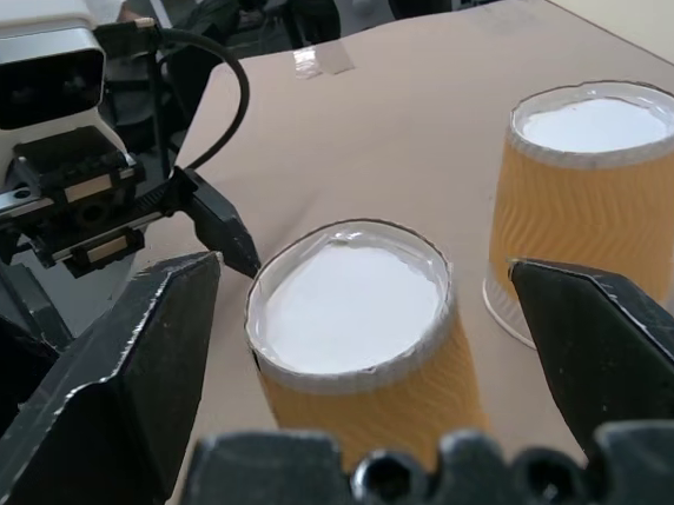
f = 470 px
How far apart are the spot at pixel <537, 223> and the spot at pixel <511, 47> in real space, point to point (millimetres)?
~356 millimetres
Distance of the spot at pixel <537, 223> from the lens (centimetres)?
~15.8 centimetres
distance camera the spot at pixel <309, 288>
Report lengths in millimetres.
~125 millimetres
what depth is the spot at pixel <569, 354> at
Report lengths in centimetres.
~8.2 centimetres
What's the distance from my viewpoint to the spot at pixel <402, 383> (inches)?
~4.0 inches
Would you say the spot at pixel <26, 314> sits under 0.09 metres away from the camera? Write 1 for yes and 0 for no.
0
